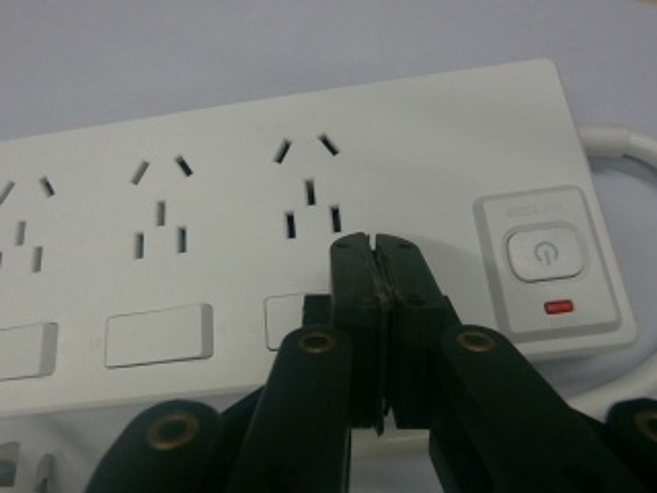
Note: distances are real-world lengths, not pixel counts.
What's the spatial distance between point 315,202 and point 341,313? Round it.
Answer: 6 cm
Estimate the true distance between point 31,146 and point 113,321. Round it.
Answer: 7 cm
Work out whether point 31,146 or point 113,321 is the more distant one.
Answer: point 31,146
For point 341,313 and point 495,235, whose distance to the camera is larger?
Answer: point 495,235
